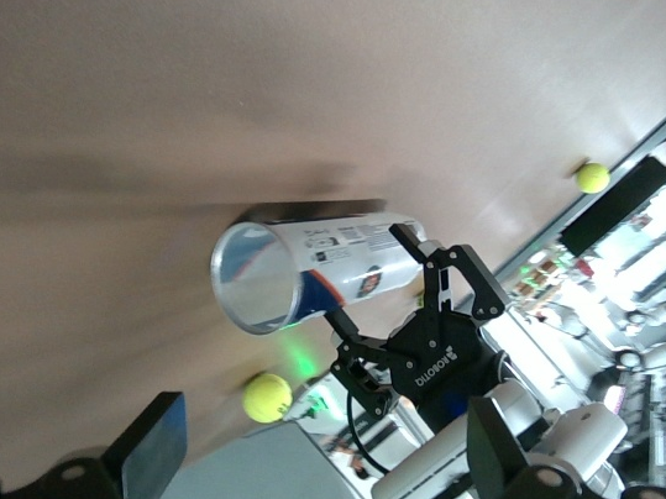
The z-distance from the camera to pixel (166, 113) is 0.22 m.
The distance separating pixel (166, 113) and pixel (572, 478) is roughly 0.20 m.
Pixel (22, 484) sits 0.46 m from the camera.
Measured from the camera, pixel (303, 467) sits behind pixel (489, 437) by 0.93 m.
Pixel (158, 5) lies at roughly 0.17 m from the camera.
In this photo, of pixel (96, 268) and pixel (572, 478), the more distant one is pixel (96, 268).
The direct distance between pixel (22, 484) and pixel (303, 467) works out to 0.69 m.
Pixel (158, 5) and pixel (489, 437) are 0.18 m apart.
